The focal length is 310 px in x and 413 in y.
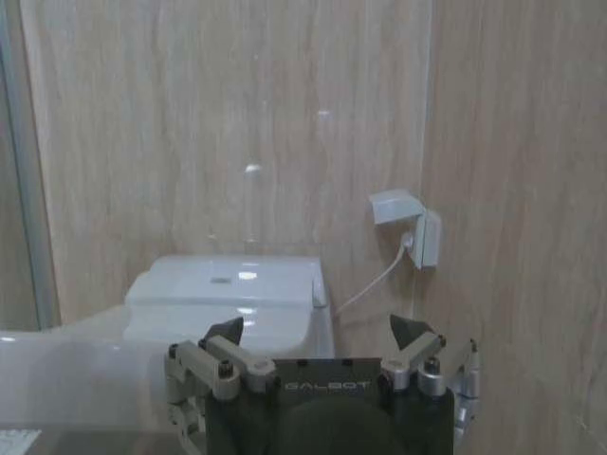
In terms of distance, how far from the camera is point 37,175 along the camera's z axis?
86.8 cm

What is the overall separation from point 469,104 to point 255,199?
0.544 meters

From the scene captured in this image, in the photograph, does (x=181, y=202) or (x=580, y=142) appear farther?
(x=181, y=202)

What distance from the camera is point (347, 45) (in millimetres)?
793

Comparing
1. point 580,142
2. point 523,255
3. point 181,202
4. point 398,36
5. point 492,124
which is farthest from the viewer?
point 181,202

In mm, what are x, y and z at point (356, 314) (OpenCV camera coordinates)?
(145, 179, 905)

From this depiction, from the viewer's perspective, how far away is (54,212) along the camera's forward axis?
0.895 m

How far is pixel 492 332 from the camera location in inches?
20.14

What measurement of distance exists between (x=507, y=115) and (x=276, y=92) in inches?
21.07

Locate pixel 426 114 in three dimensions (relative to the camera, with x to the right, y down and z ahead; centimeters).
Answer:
(31.3, -23.2, 80.5)

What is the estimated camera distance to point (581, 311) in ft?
1.147

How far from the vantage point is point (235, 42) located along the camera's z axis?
803mm

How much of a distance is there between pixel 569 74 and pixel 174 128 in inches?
32.51

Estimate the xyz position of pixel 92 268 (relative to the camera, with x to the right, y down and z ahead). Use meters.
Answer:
(-0.636, 0.080, 0.914)

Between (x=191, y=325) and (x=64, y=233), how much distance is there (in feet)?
2.068

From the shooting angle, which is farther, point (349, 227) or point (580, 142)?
point (349, 227)

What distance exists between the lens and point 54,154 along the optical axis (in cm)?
87.1

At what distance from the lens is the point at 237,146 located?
2.762ft

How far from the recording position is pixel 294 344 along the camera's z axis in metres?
0.516

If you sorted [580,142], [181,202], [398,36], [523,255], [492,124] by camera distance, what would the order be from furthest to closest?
[181,202]
[398,36]
[492,124]
[523,255]
[580,142]

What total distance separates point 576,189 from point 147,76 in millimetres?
920

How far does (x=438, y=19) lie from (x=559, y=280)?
564 millimetres

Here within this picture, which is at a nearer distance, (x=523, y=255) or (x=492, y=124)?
(x=523, y=255)
